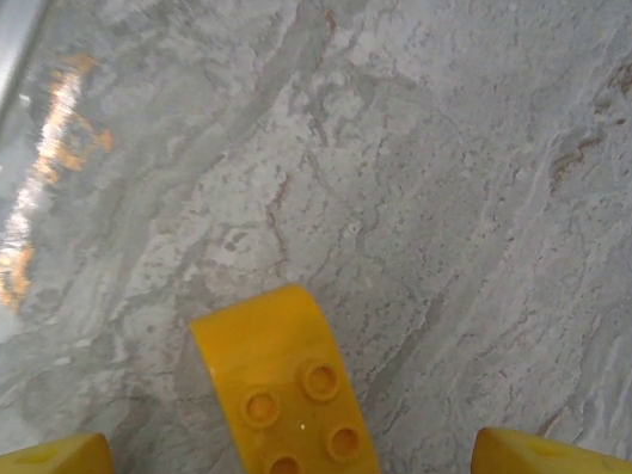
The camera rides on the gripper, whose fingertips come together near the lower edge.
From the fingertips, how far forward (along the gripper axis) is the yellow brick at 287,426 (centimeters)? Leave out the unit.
1.5
